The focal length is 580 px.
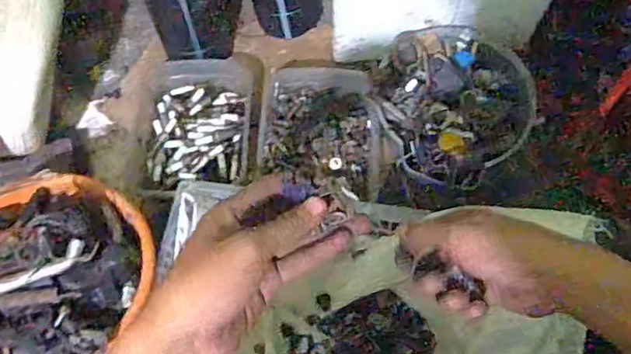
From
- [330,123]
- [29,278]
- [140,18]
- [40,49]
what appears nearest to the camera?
[29,278]

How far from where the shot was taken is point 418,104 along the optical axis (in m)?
0.810

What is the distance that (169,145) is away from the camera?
876mm

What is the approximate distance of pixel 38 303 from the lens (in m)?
0.612

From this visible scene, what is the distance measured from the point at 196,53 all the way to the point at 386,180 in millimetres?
367

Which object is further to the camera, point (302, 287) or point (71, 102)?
point (71, 102)

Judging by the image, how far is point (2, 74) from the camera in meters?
0.754

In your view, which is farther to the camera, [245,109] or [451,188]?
[245,109]

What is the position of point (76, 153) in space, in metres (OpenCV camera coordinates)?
(-0.378, -0.037, 0.918)

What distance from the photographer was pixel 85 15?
0.966 m

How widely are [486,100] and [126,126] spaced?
0.544 metres

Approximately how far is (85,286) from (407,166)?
441 mm

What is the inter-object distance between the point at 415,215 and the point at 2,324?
490 mm

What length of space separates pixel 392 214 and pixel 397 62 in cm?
24.6

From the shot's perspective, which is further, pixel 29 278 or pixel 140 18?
pixel 140 18

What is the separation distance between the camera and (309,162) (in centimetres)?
83.9

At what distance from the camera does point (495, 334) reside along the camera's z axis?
0.601 meters

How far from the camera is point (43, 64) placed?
30.62 inches

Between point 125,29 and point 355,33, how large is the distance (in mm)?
409

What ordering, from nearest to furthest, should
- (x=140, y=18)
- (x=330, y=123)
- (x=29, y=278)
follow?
(x=29, y=278), (x=330, y=123), (x=140, y=18)

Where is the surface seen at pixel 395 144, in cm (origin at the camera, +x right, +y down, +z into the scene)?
(11.2, -4.5, 81.7)

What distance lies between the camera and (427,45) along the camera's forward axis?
34.33 inches

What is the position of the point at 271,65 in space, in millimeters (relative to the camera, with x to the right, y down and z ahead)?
(-77, -195, 1014)
